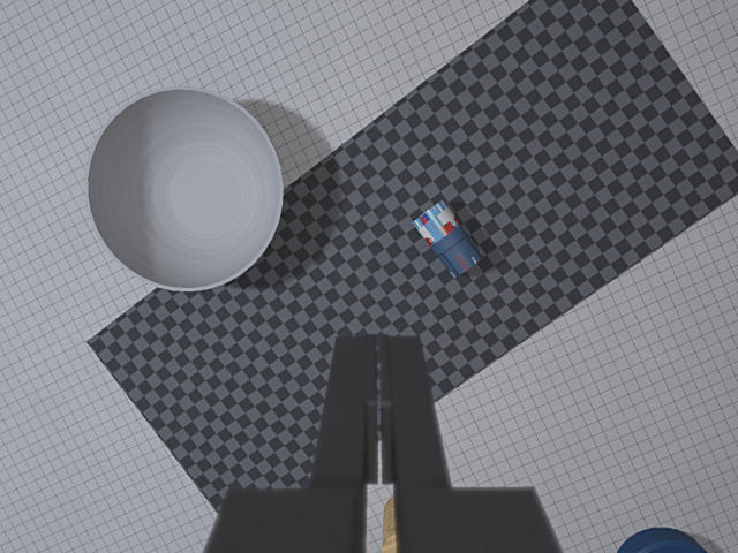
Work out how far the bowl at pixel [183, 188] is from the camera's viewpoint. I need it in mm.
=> 426 millimetres.
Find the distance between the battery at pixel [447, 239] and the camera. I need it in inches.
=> 15.2 inches.
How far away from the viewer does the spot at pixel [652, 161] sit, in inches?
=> 15.9 inches.
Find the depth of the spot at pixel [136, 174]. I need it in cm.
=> 41.5 centimetres.
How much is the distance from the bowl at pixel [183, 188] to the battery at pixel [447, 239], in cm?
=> 24.8 centimetres.
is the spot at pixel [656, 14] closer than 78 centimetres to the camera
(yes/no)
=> Yes.
